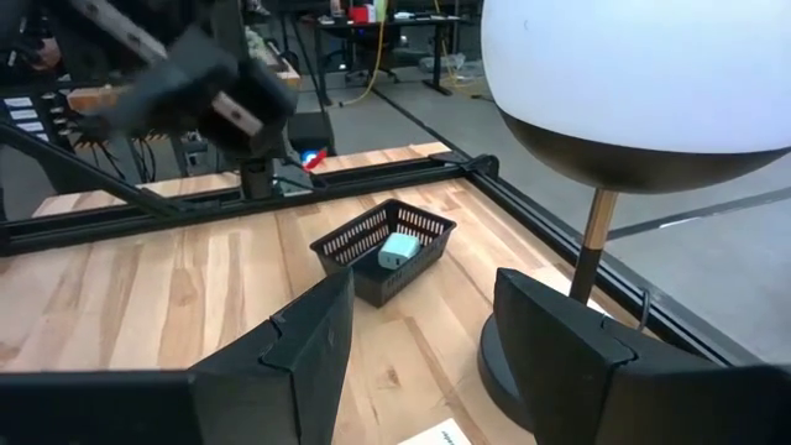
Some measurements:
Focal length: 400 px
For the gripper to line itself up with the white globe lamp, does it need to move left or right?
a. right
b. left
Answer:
a.
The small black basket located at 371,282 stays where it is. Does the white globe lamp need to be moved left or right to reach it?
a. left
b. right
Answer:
a.
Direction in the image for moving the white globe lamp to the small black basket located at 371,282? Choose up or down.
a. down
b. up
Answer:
a.
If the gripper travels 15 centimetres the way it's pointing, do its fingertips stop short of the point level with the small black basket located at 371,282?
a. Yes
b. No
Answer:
a.
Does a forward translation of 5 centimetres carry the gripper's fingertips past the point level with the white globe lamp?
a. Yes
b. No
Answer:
b.
